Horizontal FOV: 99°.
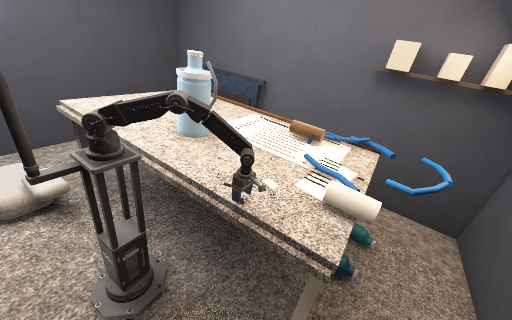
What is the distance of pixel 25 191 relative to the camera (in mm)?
1621

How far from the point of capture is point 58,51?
228.2cm

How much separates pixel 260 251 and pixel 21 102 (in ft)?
9.084

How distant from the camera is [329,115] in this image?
246.0 cm

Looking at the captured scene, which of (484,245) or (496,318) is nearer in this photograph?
(496,318)

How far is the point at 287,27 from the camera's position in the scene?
240.7cm

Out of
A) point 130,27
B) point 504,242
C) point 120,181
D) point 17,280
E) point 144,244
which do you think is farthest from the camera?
point 130,27

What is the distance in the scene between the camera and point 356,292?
1.513m

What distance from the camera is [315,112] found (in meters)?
2.537

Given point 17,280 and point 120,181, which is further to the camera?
point 17,280

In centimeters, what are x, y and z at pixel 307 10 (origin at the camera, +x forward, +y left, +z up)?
(224.5, -53.0, 153.8)

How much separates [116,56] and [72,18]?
0.522m

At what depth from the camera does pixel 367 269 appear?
66.72 inches

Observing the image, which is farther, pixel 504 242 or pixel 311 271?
pixel 504 242

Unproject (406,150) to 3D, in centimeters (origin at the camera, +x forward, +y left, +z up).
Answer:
(215.9, -148.9, 9.4)

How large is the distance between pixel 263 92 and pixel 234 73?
1.511 ft

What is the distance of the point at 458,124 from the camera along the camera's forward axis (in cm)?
188.5

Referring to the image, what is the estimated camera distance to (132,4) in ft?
8.761

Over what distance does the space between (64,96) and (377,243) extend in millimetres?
3602

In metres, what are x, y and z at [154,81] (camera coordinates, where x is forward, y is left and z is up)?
(3.277, 1.524, 1.179)

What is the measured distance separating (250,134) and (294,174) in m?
0.560

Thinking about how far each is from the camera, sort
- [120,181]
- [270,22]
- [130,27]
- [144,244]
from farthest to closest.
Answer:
1. [130,27]
2. [270,22]
3. [144,244]
4. [120,181]

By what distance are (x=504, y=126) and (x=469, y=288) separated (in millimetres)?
1301
